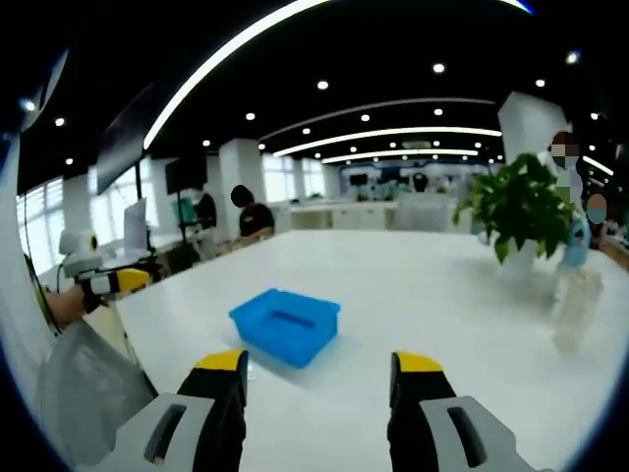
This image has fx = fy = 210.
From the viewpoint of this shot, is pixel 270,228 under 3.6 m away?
yes

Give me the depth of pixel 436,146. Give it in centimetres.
408.5

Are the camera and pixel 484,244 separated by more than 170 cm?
no

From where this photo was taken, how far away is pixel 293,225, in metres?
3.456

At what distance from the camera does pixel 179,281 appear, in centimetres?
66.2

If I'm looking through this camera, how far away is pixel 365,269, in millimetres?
627

